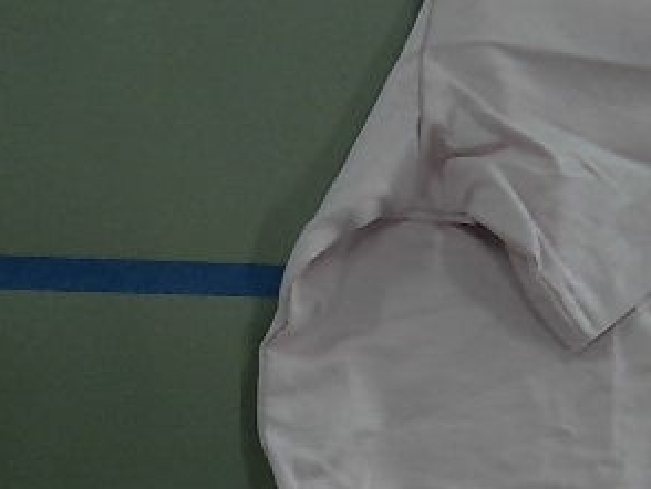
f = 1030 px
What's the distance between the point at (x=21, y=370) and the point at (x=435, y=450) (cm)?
11.5 centimeters
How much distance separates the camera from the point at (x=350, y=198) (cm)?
30.4 centimeters
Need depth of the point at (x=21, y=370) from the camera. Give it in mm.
286 millimeters
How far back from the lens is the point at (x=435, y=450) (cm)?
28.0 centimeters
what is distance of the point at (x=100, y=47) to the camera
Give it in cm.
31.9 centimeters
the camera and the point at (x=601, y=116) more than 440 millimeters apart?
no
